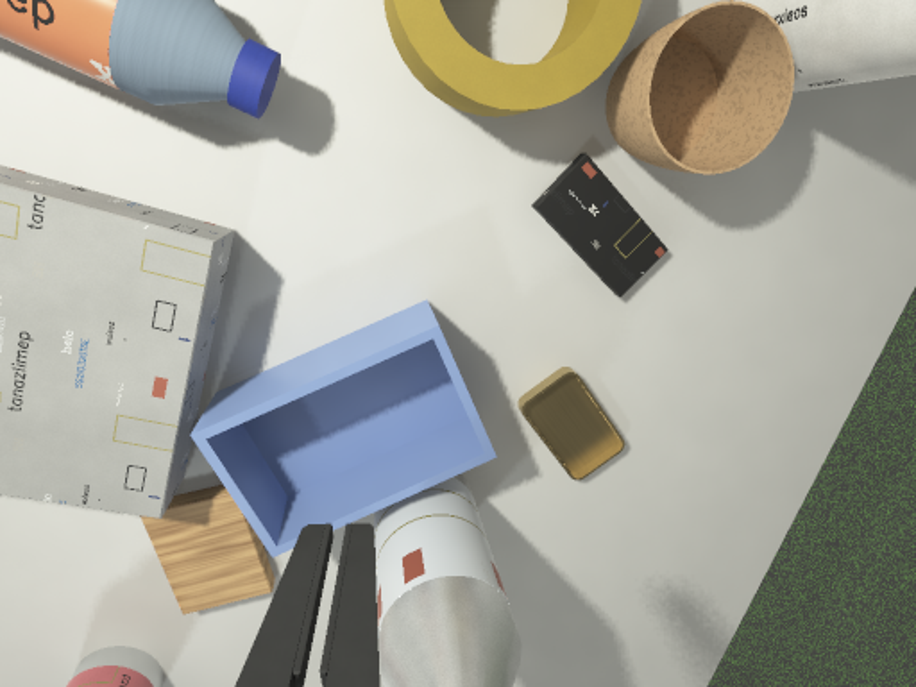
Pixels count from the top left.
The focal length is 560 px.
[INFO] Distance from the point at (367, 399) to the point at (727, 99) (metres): 0.26 meters
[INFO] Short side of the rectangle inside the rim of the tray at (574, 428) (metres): 0.04 meters
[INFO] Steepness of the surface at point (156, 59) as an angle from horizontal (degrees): 37 degrees
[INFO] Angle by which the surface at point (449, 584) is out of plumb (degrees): 0 degrees
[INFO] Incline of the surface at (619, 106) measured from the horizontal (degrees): 83 degrees
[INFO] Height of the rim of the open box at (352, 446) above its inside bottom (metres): 0.05 meters
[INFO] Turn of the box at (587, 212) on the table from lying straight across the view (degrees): 44 degrees
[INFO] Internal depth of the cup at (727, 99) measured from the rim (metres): 0.05 meters
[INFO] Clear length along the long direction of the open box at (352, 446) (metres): 0.12 meters
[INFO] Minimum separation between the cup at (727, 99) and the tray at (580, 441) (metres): 0.13 meters
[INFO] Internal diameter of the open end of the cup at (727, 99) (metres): 0.07 meters
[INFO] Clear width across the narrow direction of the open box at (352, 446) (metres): 0.07 meters
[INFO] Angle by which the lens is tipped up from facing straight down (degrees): 21 degrees
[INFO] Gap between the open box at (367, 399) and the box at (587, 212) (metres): 0.08 meters
